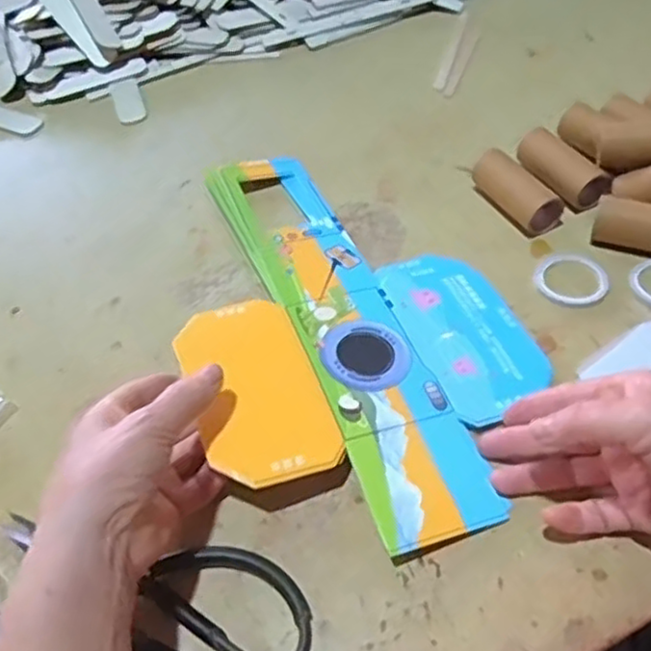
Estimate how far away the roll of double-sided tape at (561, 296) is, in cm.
48.0
